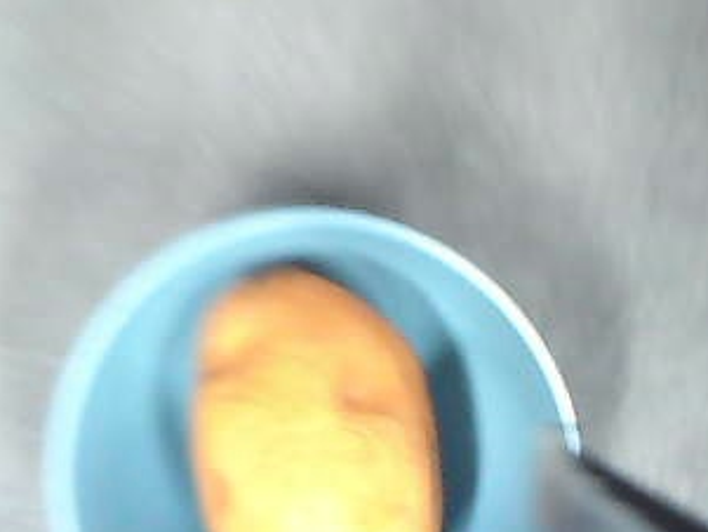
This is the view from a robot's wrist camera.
1. If I drew a straight line from the spot at pixel (123, 283) to the potato @ (318, 467), how long would it be?
Options: 14.7 cm | 9.7 cm
9.7 cm
2. If I drew a straight line from the spot at pixel (358, 526) to the spot at pixel (201, 121), how long would it be?
Options: 48.4 cm | 93.9 cm | 12.8 cm | 24.9 cm
12.8 cm
3. If I drew a straight line from the spot at pixel (579, 479) to the spot at pixel (217, 52), how long would it be?
Options: 40.9 cm | 22.4 cm
22.4 cm
4. If I drew a straight line from the spot at pixel (466, 450) to the spot at pixel (297, 121), how long would it be?
Options: 10.3 cm | 5.6 cm
10.3 cm
5. In terms of distance from the camera, by what margin does the spot at pixel (217, 52) exceed the spot at pixel (579, 479)?
Options: 11.2 cm | 19.9 cm
19.9 cm
6. Which is nearer to us in this shot, the potato @ (318, 467) or the spot at pixel (466, 450)?
Options: the potato @ (318, 467) | the spot at pixel (466, 450)
the potato @ (318, 467)
7. depth check: the spot at pixel (123, 283) vs the spot at pixel (358, 526), which is farther
Options: the spot at pixel (358, 526) | the spot at pixel (123, 283)
the spot at pixel (123, 283)
